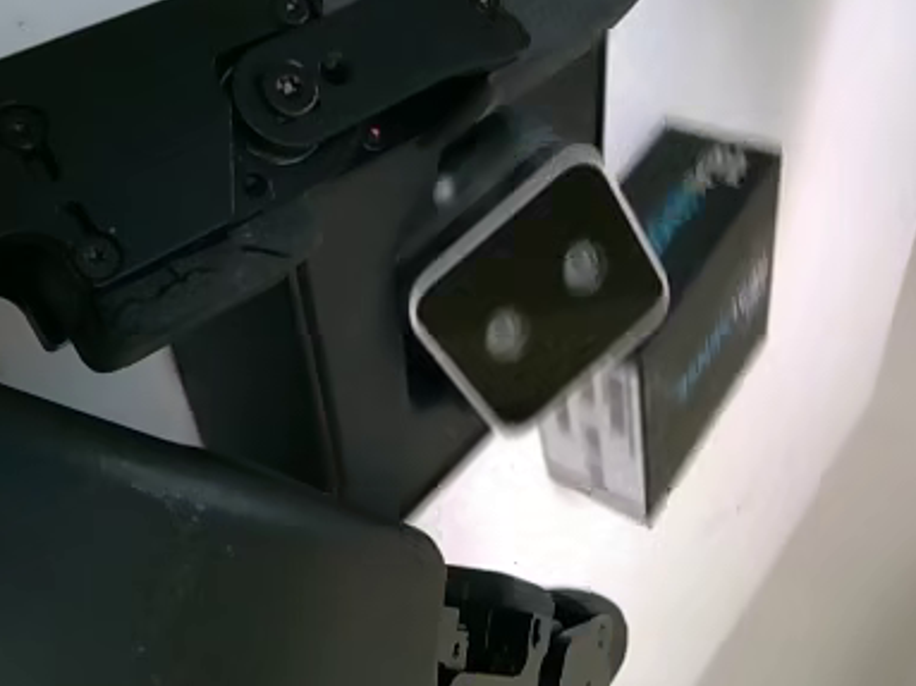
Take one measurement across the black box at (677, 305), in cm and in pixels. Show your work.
Physical span: about 12.2 cm
Edges: (611, 502), (733, 141)
Span in the image = sqrt((733 - 611)^2 + (502 - 141)^2) = 381 px
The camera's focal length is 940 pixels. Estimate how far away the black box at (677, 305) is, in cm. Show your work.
Distance from the camera = focal length * physical span / span in the image = 940 * 12.2 / 381 = 30.1 cm
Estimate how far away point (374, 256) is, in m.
0.14
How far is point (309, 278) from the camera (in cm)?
13.3
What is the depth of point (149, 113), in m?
0.08
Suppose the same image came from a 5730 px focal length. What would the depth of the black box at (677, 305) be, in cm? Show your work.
Distance from the camera = focal length * physical span / span in the image = 5730 * 12.2 / 381 = 183.5 cm
